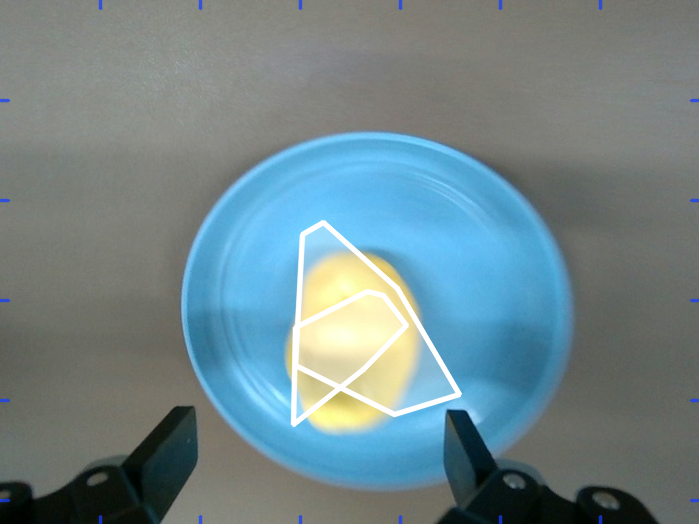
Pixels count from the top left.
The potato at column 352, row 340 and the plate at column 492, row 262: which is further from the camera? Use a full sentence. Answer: Between the plate at column 492, row 262 and the potato at column 352, row 340, the one that lies farther from the camera is the plate.
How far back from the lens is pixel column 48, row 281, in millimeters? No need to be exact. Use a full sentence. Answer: Along the camera's viewing axis, pixel column 48, row 281 is 247 mm out.
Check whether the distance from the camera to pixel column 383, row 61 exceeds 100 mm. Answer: yes
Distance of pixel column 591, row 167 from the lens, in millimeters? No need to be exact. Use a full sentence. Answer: The distance between the camera and pixel column 591, row 167 comes out to 208 mm.
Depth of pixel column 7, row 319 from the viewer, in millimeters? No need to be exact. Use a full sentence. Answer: In camera coordinates, pixel column 7, row 319 has a depth of 256 mm.
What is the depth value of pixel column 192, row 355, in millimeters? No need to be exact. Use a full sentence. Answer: The camera sees pixel column 192, row 355 at a depth of 225 mm.
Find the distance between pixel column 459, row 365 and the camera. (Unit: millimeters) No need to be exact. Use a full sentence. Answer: The camera is separated from pixel column 459, row 365 by 237 mm.
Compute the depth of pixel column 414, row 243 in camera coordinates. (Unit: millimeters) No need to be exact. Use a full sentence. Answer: Pixel column 414, row 243 has a depth from the camera of 219 mm.
